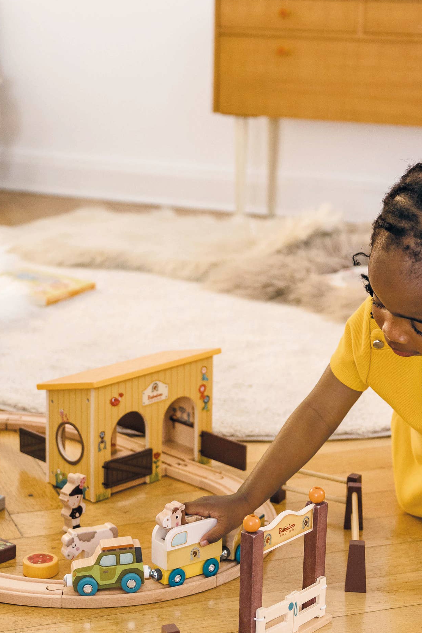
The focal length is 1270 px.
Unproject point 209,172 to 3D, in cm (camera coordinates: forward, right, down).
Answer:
(422, -1, -48)

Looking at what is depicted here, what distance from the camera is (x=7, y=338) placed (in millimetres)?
2666

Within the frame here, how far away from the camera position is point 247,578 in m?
1.49

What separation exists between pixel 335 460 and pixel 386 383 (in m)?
0.50

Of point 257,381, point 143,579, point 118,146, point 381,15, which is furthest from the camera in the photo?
point 118,146

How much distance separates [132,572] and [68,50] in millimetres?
3011

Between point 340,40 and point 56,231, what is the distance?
3.22 feet

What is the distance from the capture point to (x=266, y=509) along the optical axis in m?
1.88

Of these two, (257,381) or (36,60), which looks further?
(36,60)

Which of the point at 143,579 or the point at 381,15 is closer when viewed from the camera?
the point at 143,579

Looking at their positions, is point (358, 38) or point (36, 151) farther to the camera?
point (36, 151)

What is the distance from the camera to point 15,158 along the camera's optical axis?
4.51m

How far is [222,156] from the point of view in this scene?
4.21 metres

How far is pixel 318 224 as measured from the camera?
3391mm

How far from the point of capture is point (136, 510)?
192cm

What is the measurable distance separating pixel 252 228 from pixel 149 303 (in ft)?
2.52

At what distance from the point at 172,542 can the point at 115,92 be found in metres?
2.88

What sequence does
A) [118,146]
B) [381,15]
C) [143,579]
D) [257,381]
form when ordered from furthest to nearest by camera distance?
1. [118,146]
2. [381,15]
3. [257,381]
4. [143,579]

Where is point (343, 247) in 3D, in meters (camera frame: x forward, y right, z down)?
(3.26, 0.34, -0.18)

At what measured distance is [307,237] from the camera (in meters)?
3.35

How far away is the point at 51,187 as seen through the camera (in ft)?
14.7

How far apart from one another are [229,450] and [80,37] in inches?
103

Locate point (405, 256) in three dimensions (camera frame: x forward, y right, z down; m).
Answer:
(1.41, 0.21, -0.07)
